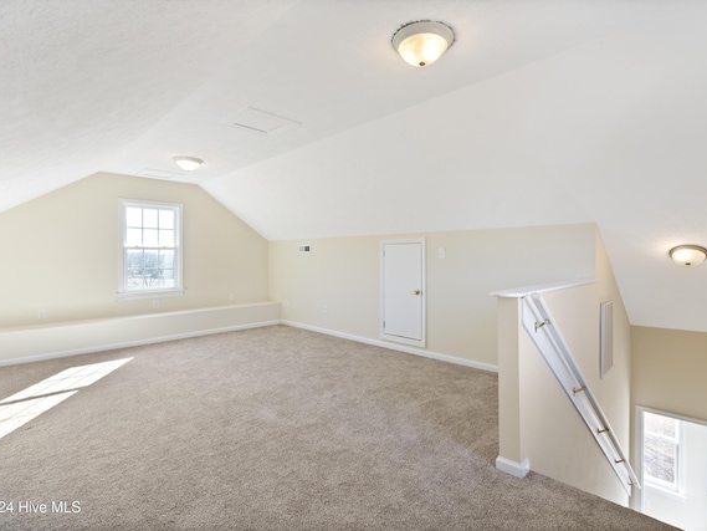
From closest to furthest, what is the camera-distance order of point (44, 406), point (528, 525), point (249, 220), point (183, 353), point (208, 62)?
point (528, 525), point (208, 62), point (44, 406), point (183, 353), point (249, 220)

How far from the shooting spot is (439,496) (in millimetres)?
1958

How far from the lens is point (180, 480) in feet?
7.16

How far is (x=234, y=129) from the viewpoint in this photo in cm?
357

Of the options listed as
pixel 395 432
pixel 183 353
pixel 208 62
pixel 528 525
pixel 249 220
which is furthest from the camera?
pixel 249 220

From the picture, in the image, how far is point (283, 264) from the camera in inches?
279

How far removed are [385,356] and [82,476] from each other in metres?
3.27

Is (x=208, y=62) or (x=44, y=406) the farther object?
(x=44, y=406)

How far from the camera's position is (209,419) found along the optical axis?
300 centimetres

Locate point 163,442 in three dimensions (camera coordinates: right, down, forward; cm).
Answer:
(-136, 127, 265)

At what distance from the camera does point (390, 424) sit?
2.83 meters

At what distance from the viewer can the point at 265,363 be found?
4.52 meters

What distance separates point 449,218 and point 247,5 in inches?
123

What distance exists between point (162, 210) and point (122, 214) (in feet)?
1.94

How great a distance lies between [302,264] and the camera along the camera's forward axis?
664 centimetres

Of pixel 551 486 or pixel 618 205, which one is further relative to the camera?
pixel 618 205

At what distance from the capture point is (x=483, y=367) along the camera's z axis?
4.12 meters

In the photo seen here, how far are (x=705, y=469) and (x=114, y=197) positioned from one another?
9881 millimetres

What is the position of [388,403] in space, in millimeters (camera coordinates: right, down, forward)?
(320, 1243, 3240)

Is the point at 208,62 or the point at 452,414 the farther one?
the point at 452,414

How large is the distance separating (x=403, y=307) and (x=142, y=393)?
10.3ft

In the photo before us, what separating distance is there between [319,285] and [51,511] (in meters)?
4.55

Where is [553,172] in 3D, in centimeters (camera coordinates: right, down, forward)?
(170, -79, 300)
